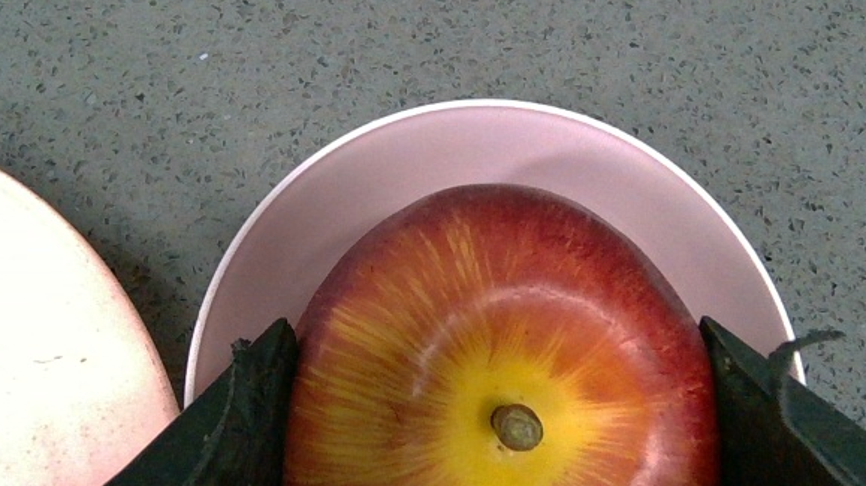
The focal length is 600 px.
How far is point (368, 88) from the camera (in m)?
0.182
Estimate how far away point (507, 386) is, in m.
0.082
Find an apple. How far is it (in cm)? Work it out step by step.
Position in the image: (501, 419)
Edge pixels: (295, 383), (712, 383)
Apparent span = 712 - 295 = 417 px
Physical span ≈ 6.0 cm
Depth = focal length · physical span / apparent span = 600 · 6.0 / 417 = 8.6 cm
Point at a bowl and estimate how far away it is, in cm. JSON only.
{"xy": [422, 150], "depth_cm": 13.1}
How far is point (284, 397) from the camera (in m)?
0.085
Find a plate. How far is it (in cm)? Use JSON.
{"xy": [63, 389], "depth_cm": 13.5}
